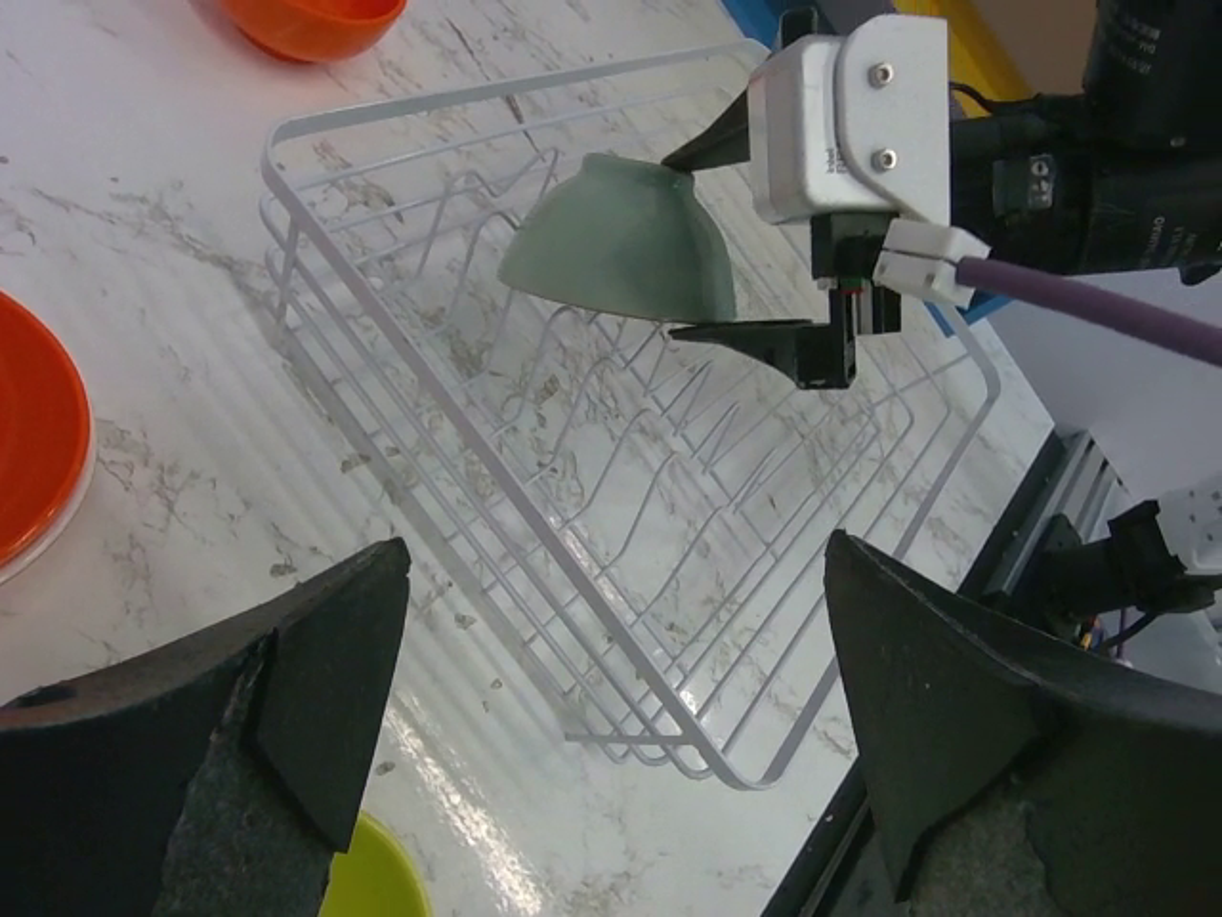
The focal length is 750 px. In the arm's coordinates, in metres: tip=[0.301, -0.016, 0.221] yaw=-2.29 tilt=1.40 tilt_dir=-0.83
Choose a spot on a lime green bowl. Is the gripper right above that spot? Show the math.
Lime green bowl: pixel (375, 883)
Spot straight below the gripper: (347, 713)
Gap right in the picture ≈ 0.009 m
Gap up in the picture ≈ -0.062 m
Picture right, in the arm's axes = (cos(yaw), sin(yaw)) = (cos(-2.29), sin(-2.29)) = (-0.659, -0.752)
Picture up, in the arm's axes = (-sin(yaw), cos(yaw)) = (0.752, -0.659)
Move = gap right × picture right + gap up × picture up = 0.009 × (-0.659, -0.752) + (-0.062) × (0.752, -0.659) = (-0.053, 0.034) m
Goal = tip + move = (0.301, -0.016) + (-0.053, 0.034) = (0.248, 0.018) m
Length of the move = √((-0.053)² + 0.034²) = 0.063 m
Lined up (within 0.02 m)? 0.063 ≥ 0.02, so no
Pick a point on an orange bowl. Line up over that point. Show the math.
Orange bowl: pixel (294, 29)
Spot straight below the gripper: (347, 713)
Gap right in the picture ≈ -0.094 m
Gap up in the picture ≈ 0.324 m
Picture right, in the arm's axes = (cos(yaw), sin(yaw)) = (cos(-2.29), sin(-2.29)) = (-0.659, -0.752)
Picture up, in the arm's axes = (-sin(yaw), cos(yaw)) = (0.752, -0.659)
Move = gap right × picture right + gap up × picture up = -0.094 × (-0.659, -0.752) + 0.324 × (0.752, -0.659) = (0.306, -0.143) m
Goal = tip + move = (0.301, -0.016) + (0.306, -0.143) = (0.607, -0.159) m
Length of the move = √(0.306² + (-0.143)²) = 0.338 m
Lined up already (within 0.02 m)? 0.338 ≥ 0.02, so no
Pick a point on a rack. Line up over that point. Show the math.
Rack: pixel (638, 491)
Spot straight below the gripper: (347, 713)
Gap right in the picture ≈ 0.151 m
Gap up in the picture ≈ 0.144 m
Picture right, in the arm's axes = (cos(yaw), sin(yaw)) = (cos(-2.29), sin(-2.29)) = (-0.659, -0.752)
Picture up, in the arm's axes = (-sin(yaw), cos(yaw)) = (0.752, -0.659)
Move = gap right × picture right + gap up × picture up = 0.151 × (-0.659, -0.752) + 0.144 × (0.752, -0.659) = (0.009, -0.208) m
Goal = tip + move = (0.301, -0.016) + (0.009, -0.208) = (0.310, -0.224) m
Length of the move = √(0.009² + (-0.208)²) = 0.208 m
Lined up already (within 0.02 m)? 0.208 ≥ 0.02, so no
